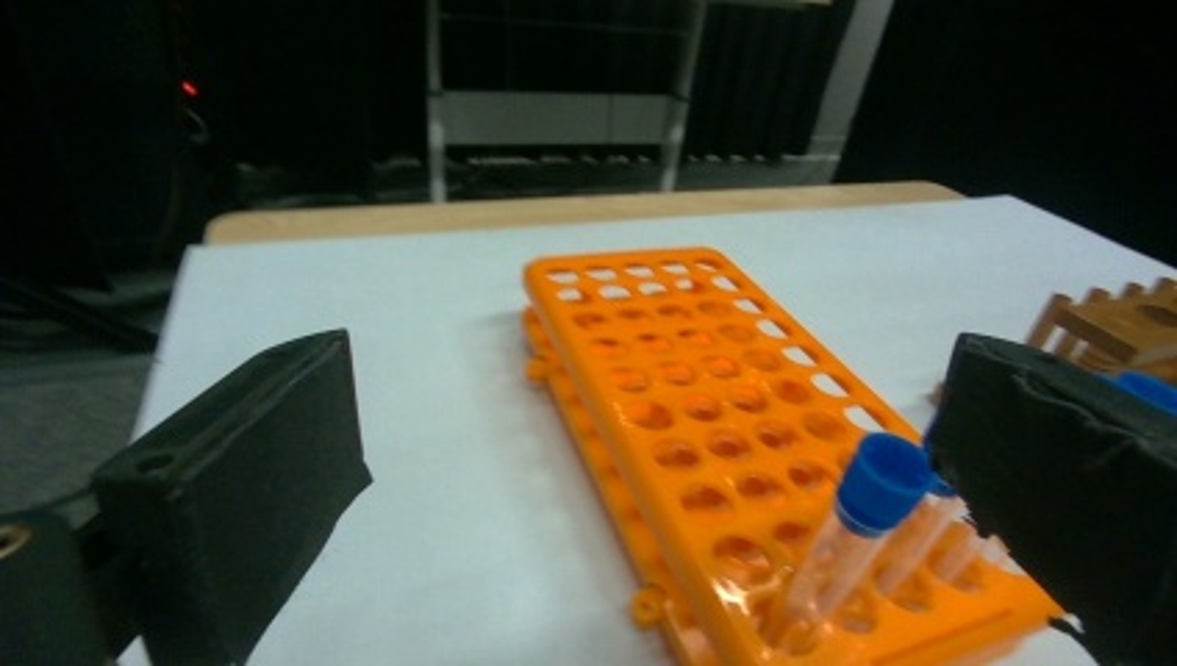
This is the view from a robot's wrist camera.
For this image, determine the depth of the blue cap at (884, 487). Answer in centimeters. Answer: 12.0cm
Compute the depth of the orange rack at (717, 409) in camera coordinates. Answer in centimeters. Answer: 24.8cm
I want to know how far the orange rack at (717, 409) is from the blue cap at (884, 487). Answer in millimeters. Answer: 128mm
